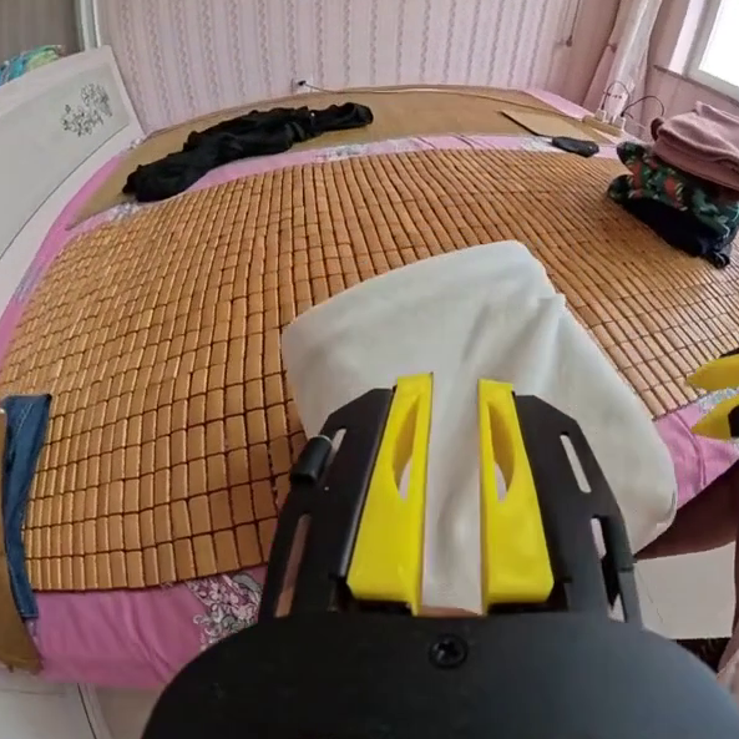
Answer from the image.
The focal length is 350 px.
- distance between the surface at x=696, y=344 and the surface at x=562, y=89: 2038 mm
- shallower of the surface at x=562, y=89 and the surface at x=654, y=186: the surface at x=654, y=186
- 3D distance between the surface at x=269, y=511 and the surface at x=733, y=201: 953 mm
- z offset the surface at x=733, y=201 from the surface at x=269, y=511: 85 mm
- farther one between the surface at x=571, y=182 and the surface at x=602, y=339: the surface at x=571, y=182
- the surface at x=696, y=344 z distance from camera: 365 mm
- Euclidean the surface at x=654, y=186–the surface at x=571, y=182: 207 mm
